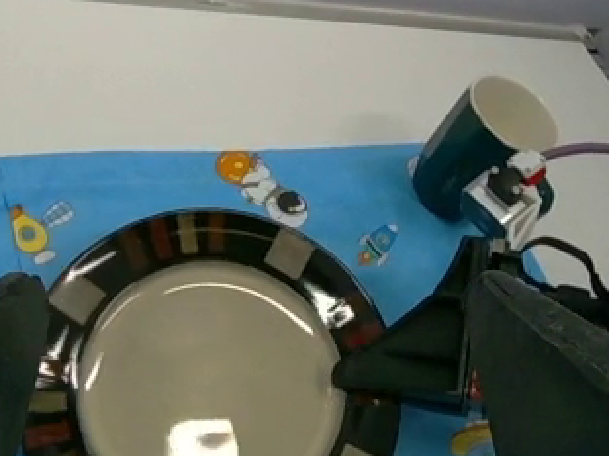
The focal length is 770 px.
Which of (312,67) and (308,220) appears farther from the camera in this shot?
(312,67)

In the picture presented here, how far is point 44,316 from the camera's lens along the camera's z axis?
151 millimetres

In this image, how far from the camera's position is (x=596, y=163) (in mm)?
814

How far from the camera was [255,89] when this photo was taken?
66.3cm

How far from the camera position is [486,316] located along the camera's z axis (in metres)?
0.141

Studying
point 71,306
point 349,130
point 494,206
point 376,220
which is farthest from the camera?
point 349,130

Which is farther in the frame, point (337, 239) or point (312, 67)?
point (312, 67)

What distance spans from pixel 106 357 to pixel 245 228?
0.126 meters

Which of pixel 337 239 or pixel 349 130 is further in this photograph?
pixel 349 130

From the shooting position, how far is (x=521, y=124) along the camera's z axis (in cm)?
60.8

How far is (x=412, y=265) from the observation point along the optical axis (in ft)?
2.029

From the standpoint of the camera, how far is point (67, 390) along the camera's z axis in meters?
0.435

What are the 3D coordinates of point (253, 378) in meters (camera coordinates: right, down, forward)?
(-0.033, 0.096, 0.493)

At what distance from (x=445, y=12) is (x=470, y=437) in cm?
51.3

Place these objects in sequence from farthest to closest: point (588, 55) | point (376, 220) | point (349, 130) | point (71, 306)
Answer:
point (588, 55) > point (349, 130) > point (376, 220) > point (71, 306)

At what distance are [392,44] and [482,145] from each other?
23.9 centimetres

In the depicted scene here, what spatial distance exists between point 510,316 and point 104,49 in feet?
1.809

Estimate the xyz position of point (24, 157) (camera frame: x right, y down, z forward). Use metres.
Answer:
(-0.195, -0.049, 0.526)

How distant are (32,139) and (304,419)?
27.1 cm

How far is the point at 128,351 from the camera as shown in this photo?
0.467 meters

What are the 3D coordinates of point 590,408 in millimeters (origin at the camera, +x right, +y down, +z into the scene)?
(35, 22, 94)

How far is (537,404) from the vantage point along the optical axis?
11.4 centimetres

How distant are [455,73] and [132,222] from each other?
421 millimetres
